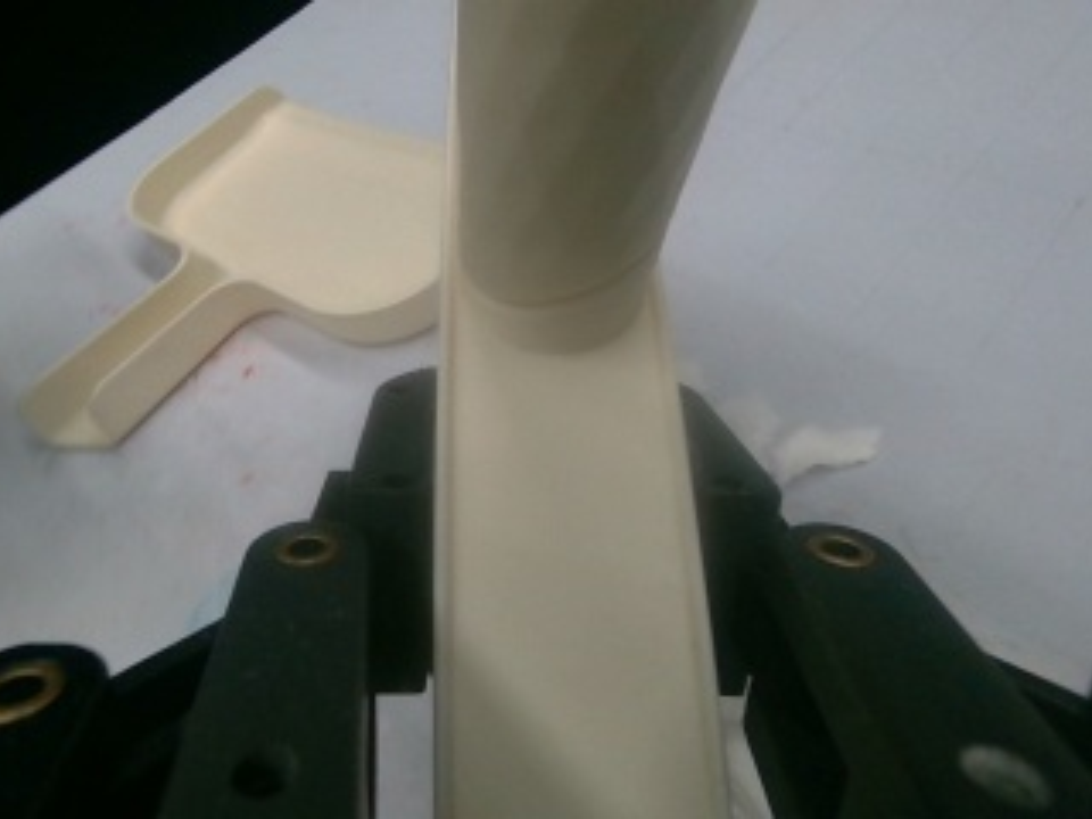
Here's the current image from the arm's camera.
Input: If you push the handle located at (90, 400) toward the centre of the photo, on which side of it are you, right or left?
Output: Left.
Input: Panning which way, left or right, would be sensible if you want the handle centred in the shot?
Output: Left.
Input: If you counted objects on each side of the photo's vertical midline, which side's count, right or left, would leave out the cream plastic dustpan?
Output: Right.
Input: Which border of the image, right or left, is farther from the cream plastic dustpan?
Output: Right.
